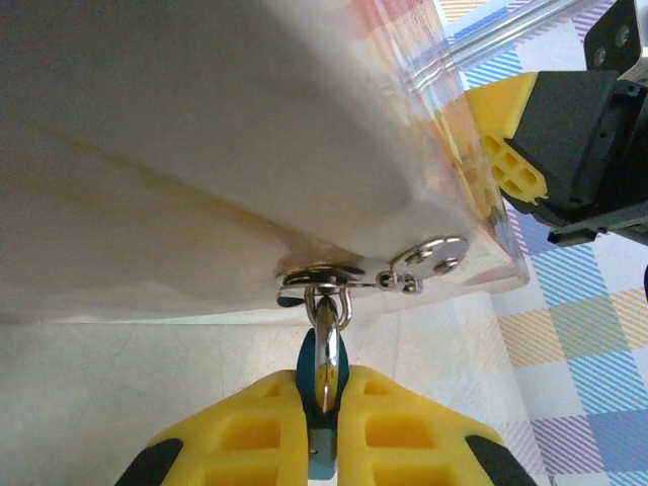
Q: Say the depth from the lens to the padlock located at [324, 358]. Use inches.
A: 3.1 inches
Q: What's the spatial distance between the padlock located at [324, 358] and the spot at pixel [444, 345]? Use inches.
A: 11.2 inches
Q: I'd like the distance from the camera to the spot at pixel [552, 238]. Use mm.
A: 236 millimeters
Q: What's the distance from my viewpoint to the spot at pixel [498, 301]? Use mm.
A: 691 millimeters
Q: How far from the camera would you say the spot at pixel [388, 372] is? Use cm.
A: 22.2 centimeters
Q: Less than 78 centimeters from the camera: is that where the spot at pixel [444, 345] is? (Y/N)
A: Y
